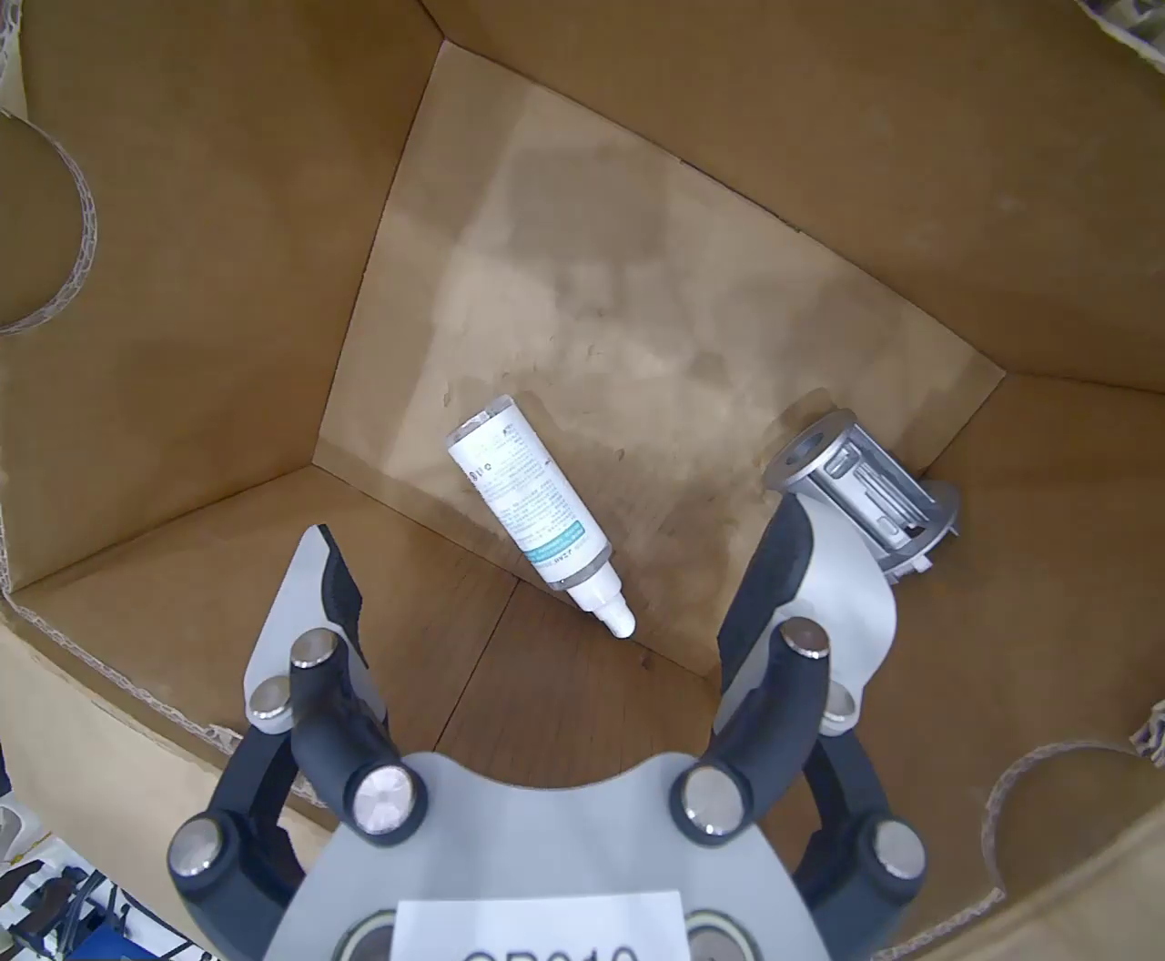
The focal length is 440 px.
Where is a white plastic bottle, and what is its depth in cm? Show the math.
Position in the image: (534, 514)
Edge pixels: (473, 416), (632, 634)
Apparent span = sqrt((632 - 473)^2 + (634 - 416)^2) = 270 px
Actual span: about 14.0 cm
Distance = focal length * actual span / apparent span = 440 * 14.0 / 270 = 22.8 cm
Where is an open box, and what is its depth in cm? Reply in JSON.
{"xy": [227, 227], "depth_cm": 14.0}
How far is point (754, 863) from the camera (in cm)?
5.5
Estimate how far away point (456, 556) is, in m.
0.255
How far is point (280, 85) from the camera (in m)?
0.127
